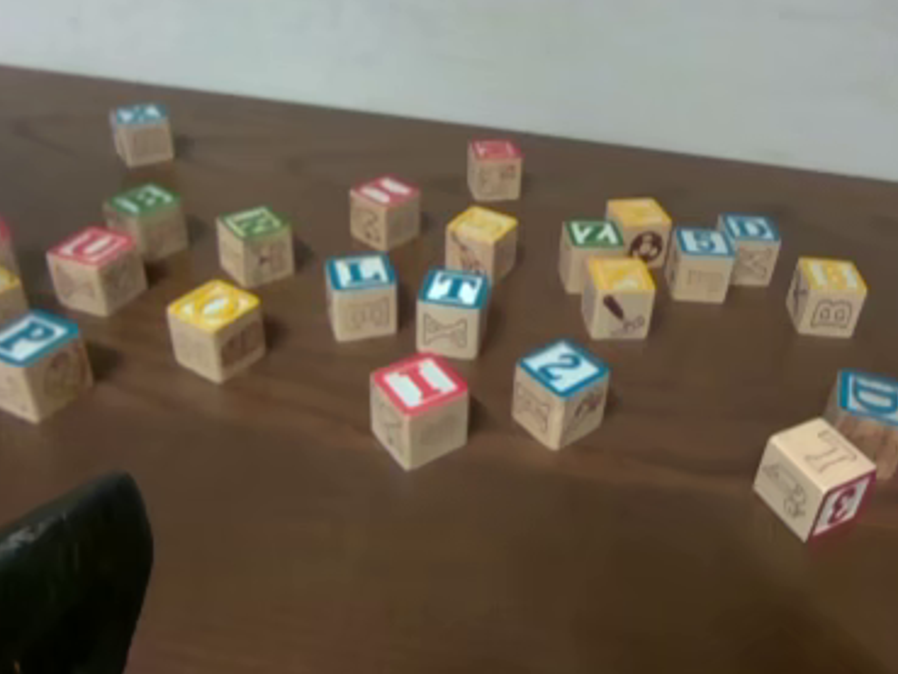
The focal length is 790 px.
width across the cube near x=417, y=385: 3.9 cm
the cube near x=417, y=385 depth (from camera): 31.7 cm
